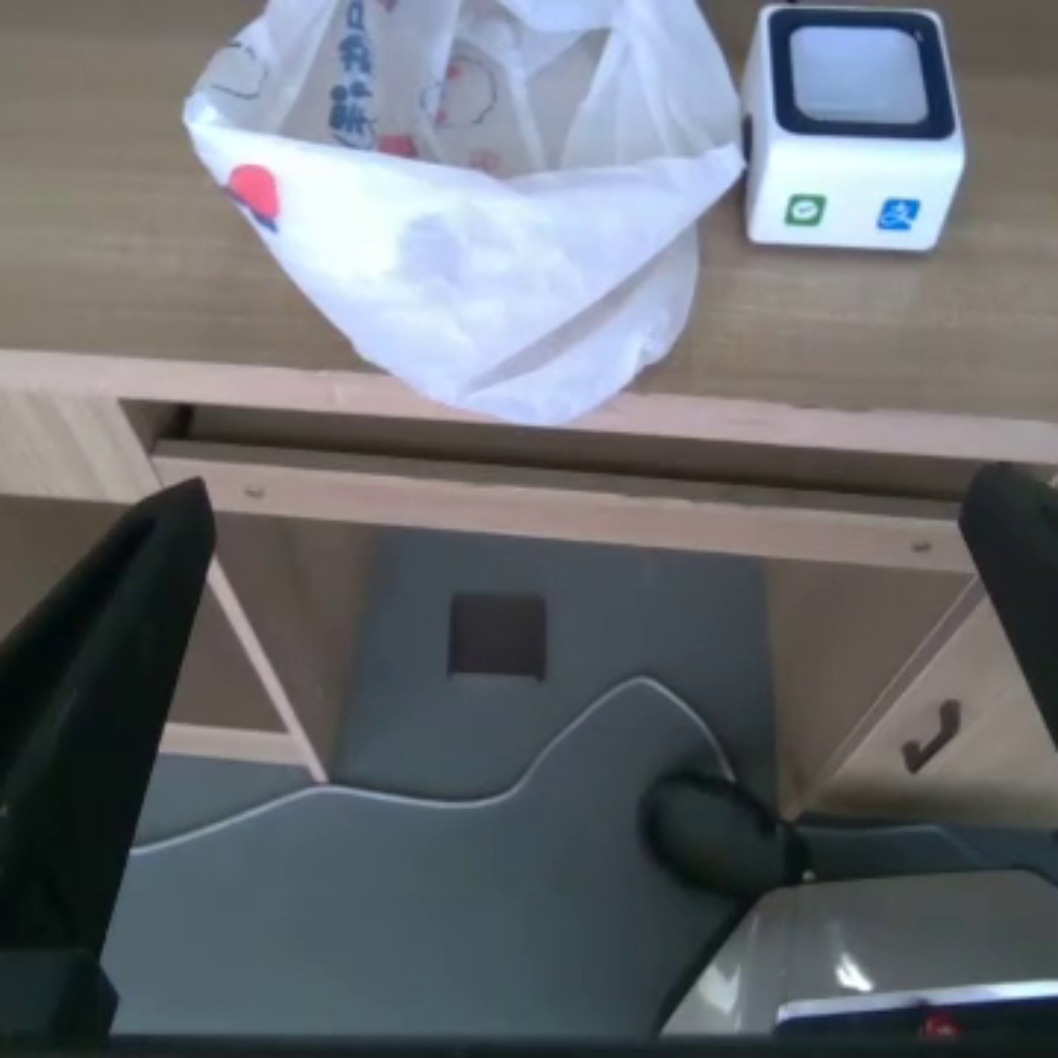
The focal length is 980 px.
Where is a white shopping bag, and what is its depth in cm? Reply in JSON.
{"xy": [489, 236], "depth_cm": 39.7}
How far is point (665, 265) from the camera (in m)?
0.460
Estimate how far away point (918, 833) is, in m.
1.046
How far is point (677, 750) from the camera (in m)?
1.106
